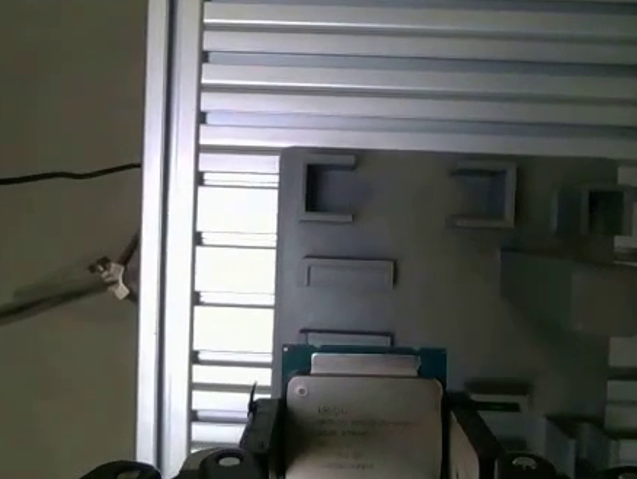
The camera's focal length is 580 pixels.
| farther from lens, the surface at (559,390) or the surface at (31,274) | The surface at (31,274). |
| front-most of the surface at (499,165), the surface at (12,146) | The surface at (499,165). |
| the surface at (31,274) ↔ the surface at (499,165) distance | 114.1 centimetres. |
| the surface at (589,90) range from camera | 37.2 centimetres. |
| distance the surface at (12,146) to the surface at (589,90) | 117.2 centimetres. |
| lens-to-surface at (210,326) distance | 38.3 centimetres. |
